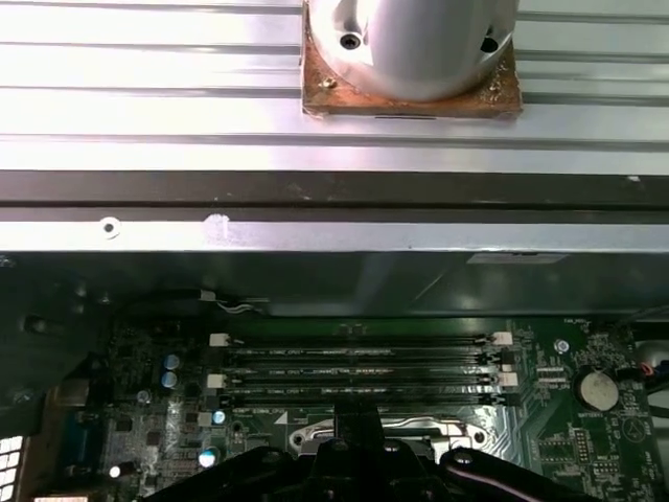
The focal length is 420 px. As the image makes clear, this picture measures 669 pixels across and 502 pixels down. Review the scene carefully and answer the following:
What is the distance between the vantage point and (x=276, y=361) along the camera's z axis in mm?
223

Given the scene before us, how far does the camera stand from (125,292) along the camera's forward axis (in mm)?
177

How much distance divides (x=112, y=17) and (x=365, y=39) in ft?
0.658

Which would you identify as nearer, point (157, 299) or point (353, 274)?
point (353, 274)

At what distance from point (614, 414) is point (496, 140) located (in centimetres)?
18.5

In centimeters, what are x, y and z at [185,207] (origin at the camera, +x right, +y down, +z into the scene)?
(-3.2, -1.0, 9.0)

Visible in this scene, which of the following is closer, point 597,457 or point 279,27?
point 597,457

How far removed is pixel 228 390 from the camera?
8.43 inches

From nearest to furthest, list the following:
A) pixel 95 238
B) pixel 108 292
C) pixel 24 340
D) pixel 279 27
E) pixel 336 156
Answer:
pixel 95 238
pixel 24 340
pixel 108 292
pixel 336 156
pixel 279 27

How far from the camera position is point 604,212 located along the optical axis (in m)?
0.092

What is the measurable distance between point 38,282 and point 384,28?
0.227 meters

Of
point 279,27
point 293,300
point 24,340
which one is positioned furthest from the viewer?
point 279,27

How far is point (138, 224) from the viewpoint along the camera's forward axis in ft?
0.290

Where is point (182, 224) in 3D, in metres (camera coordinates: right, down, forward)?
(-0.032, -0.007, 0.089)

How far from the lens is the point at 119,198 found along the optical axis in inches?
3.50

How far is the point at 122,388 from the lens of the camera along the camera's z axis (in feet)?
0.717

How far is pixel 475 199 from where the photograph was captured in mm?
91

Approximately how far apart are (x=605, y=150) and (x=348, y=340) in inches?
9.09

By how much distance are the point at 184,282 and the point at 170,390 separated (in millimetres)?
81

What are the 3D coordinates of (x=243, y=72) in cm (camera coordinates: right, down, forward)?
(-6.6, -13.4, 30.3)

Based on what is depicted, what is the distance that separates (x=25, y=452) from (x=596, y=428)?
27.6 centimetres

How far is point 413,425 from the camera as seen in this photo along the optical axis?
21.5 centimetres

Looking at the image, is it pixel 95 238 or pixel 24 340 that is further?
pixel 24 340
